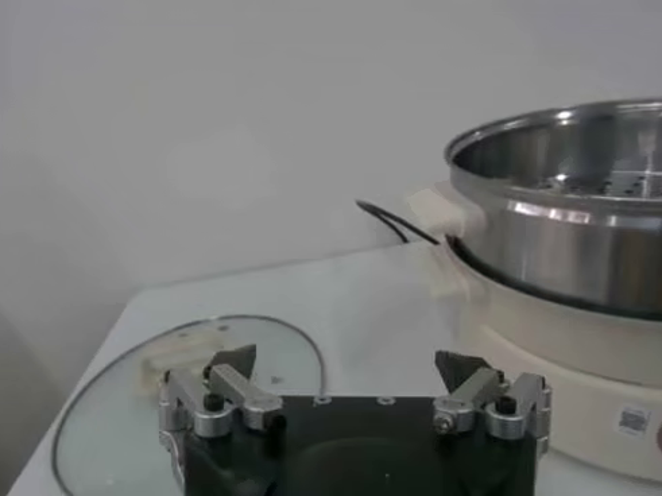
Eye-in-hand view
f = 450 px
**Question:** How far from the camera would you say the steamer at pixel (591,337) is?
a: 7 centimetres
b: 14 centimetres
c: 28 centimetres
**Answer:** c

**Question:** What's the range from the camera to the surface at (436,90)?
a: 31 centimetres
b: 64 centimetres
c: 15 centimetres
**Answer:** b

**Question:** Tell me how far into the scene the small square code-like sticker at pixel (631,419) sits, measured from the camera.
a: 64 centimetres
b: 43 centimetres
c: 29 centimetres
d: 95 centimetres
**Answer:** c

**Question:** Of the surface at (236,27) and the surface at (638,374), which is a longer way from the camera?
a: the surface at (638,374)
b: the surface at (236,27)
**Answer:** b

